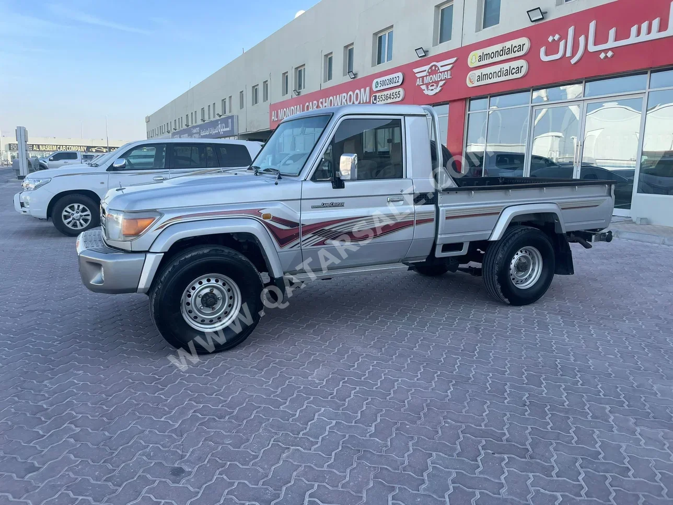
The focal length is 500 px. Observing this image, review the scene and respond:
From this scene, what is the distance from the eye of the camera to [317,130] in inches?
186

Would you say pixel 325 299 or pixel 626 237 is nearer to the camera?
pixel 325 299

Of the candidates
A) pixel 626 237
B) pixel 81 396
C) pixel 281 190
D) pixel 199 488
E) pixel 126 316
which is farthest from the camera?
pixel 626 237

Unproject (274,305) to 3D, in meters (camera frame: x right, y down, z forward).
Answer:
(-0.72, 0.61, 5.83)

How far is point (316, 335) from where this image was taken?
486cm

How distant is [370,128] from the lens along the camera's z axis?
480 cm

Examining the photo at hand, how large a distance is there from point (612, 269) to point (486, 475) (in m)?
6.08

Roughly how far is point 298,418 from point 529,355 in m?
2.21

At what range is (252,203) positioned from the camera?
427cm

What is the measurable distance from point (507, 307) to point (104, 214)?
4.36m

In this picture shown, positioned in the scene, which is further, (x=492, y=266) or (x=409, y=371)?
(x=492, y=266)

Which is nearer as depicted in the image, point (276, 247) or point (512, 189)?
point (276, 247)

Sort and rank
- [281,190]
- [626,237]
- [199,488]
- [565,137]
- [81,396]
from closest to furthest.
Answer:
[199,488] → [81,396] → [281,190] → [626,237] → [565,137]

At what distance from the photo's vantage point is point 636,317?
546 cm

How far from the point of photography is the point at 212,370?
4062 millimetres

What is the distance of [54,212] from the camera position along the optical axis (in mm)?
10078

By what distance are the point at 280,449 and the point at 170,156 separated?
27.8ft

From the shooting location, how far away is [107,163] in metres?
10.3

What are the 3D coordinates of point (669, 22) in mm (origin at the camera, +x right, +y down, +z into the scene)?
(6381, -4399, 9641)

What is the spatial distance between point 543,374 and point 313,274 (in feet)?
7.03

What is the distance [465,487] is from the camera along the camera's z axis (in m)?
2.66

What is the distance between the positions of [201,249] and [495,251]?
3.15 m

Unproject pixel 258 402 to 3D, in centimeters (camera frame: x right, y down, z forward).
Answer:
(-55, 105, 353)
